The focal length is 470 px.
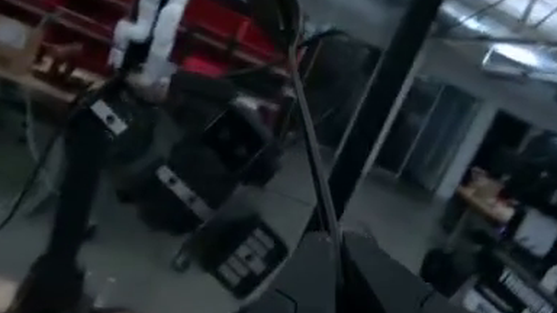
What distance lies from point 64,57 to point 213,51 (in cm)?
178.4

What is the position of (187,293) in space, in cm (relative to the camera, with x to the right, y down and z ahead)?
(-53.6, 81.5, 278.0)

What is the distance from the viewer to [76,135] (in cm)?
69.1

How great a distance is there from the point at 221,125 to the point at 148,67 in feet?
7.925

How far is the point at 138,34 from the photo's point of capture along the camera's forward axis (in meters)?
2.644

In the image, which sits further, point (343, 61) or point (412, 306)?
point (343, 61)

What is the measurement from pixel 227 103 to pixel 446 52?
228.03 inches

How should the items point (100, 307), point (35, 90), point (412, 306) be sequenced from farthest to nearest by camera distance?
point (35, 90) > point (100, 307) > point (412, 306)

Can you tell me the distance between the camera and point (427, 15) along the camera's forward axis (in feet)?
2.137

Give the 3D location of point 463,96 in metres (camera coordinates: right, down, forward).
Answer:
(2.241, -0.727, 5.610)

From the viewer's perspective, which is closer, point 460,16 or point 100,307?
point 100,307

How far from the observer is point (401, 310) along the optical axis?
67 mm

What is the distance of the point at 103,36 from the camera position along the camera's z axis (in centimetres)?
441.3

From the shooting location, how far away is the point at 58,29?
4.259 metres

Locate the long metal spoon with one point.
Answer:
(271, 2)

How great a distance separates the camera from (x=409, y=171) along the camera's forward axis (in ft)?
19.079

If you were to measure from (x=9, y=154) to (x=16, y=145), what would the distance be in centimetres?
19.6

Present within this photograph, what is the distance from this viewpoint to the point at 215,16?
454.0 centimetres
